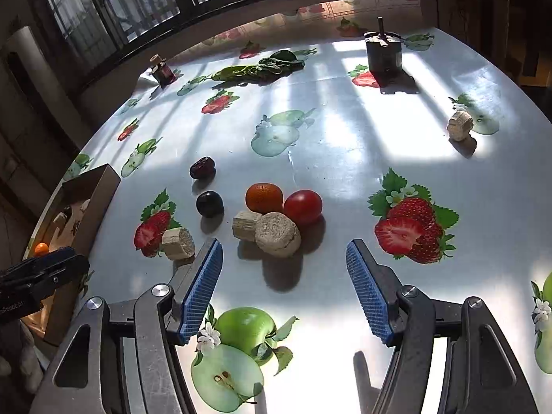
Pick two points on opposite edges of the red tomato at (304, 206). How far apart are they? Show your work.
Real size: about 3.1 cm
Endpoints: (290, 194), (319, 219)
Apparent size = sqrt((319 - 290)^2 + (219 - 194)^2) = 38 px
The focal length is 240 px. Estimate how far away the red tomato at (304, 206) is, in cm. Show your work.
Depth = focal length * real size / apparent size = 240 * 3.1 / 38 = 19.6 cm
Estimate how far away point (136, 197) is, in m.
0.296
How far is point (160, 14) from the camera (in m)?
1.152
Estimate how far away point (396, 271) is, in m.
0.151
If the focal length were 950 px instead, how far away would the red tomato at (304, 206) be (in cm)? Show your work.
Depth = focal length * real size / apparent size = 950 * 3.1 / 38 = 77.5 cm
